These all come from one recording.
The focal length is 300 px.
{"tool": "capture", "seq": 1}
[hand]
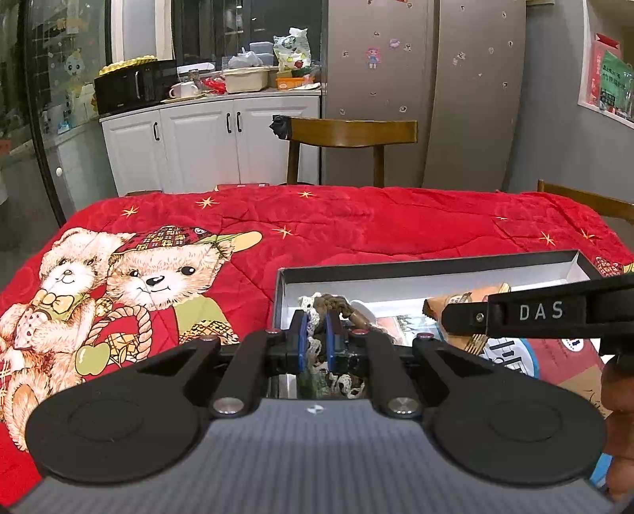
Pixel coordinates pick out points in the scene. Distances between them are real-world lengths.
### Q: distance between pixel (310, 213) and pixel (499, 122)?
It's about 1280 mm.

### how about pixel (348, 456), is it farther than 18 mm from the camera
Yes.

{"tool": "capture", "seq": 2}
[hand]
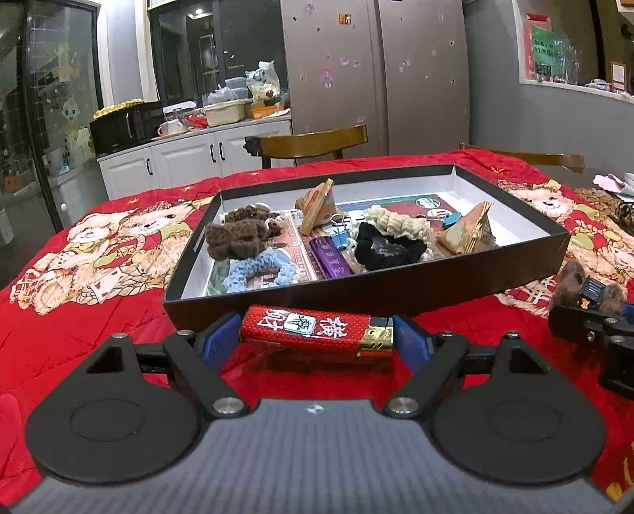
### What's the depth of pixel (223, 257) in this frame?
About 238 mm from the camera.

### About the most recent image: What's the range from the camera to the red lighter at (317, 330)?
Depth: 145 mm.

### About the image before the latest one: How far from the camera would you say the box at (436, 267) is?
About 228 mm from the camera.

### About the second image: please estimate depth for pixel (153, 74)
Somewhere near 1742 mm.

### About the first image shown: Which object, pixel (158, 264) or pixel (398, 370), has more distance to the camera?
Pixel (158, 264) is more distant.

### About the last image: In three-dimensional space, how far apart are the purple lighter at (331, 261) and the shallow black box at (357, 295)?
I get 59 mm.

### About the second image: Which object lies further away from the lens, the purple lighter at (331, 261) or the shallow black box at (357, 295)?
I think the purple lighter.

